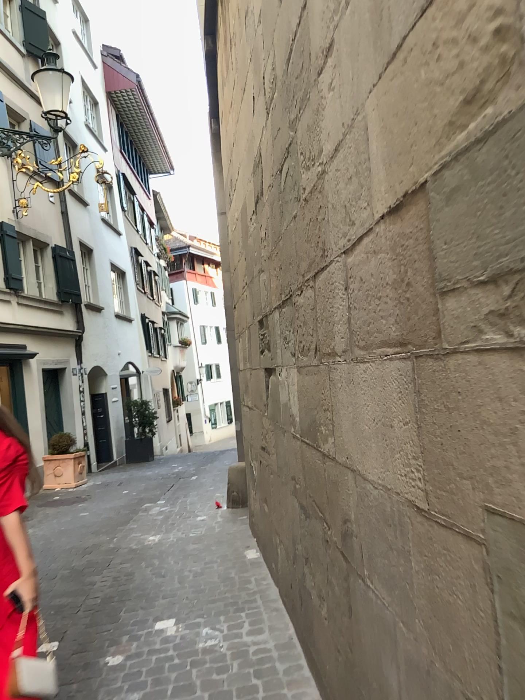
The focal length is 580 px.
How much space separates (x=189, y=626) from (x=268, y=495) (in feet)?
2.89

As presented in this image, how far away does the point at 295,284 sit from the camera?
2.30m

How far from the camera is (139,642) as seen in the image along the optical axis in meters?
3.05

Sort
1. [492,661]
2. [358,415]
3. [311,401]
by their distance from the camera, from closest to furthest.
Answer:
[492,661] → [358,415] → [311,401]

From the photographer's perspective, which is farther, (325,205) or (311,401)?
(311,401)

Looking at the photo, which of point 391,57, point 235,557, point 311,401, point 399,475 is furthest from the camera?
point 235,557

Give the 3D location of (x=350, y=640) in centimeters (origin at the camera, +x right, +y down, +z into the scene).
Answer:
(27, 90, 177)

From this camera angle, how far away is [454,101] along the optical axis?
90cm

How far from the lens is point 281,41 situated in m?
2.36

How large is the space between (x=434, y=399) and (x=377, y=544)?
0.57 metres

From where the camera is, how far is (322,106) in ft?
5.51

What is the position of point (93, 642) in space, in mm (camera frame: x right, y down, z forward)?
(-909, 1622, 3156)

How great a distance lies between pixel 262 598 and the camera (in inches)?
134

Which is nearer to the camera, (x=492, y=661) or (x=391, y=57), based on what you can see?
(x=492, y=661)

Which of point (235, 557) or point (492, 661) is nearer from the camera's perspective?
point (492, 661)

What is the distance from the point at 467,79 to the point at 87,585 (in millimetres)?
4131

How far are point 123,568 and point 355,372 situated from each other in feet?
11.4

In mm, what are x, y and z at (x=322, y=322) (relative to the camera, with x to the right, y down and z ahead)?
(195, -62, 1851)

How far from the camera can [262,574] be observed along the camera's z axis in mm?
3824

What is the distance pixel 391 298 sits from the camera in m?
1.23

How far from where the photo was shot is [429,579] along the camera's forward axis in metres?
1.11

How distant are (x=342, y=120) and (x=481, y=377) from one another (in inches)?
34.7

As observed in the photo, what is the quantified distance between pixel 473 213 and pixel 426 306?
0.23 metres
